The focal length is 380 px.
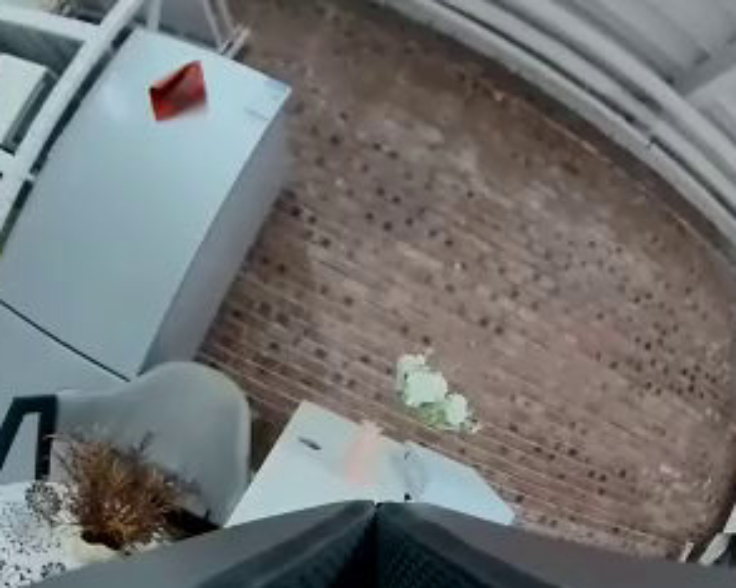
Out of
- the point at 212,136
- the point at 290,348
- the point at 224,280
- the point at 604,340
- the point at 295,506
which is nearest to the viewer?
the point at 295,506

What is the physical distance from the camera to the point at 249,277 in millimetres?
1499

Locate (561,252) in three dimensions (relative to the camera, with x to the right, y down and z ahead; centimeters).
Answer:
(91.3, -20.3, 168.1)

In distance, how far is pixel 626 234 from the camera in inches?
68.54

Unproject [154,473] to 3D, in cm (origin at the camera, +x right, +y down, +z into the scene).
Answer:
(-37.1, 30.8, 56.8)

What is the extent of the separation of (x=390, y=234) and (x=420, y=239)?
131mm

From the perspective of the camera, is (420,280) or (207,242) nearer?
(207,242)

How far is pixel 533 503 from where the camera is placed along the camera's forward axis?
61.92 inches

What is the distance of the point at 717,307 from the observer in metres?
1.806

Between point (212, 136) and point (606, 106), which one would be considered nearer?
point (212, 136)

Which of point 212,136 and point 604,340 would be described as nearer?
point 212,136

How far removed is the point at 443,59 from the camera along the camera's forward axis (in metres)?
1.685

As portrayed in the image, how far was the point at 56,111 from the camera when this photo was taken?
80.7 centimetres

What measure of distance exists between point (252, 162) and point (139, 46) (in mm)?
497

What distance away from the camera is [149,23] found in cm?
96.9

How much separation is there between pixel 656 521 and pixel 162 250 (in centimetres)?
271.6

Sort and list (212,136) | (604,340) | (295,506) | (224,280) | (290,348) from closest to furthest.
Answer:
(295,506)
(212,136)
(224,280)
(290,348)
(604,340)

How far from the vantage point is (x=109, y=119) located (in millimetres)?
863

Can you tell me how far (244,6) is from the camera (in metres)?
1.585

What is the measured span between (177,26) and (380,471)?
187.6 cm

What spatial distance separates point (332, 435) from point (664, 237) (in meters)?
2.021

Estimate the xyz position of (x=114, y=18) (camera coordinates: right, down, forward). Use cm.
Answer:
(-71.3, -78.5, 83.2)

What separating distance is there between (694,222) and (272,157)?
2.326m
